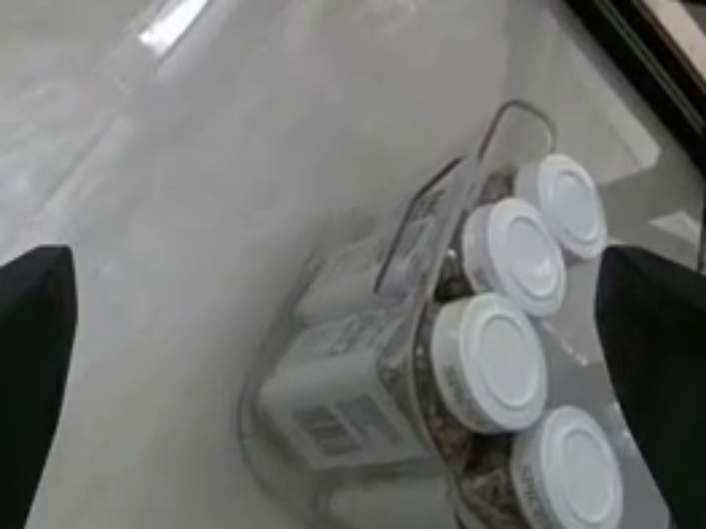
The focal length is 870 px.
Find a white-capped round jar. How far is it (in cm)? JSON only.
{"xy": [484, 347], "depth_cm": 28.2}
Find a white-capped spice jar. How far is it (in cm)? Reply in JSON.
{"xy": [557, 183], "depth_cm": 35.0}
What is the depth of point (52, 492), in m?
0.292
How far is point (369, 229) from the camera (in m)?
0.435
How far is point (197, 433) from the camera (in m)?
0.334
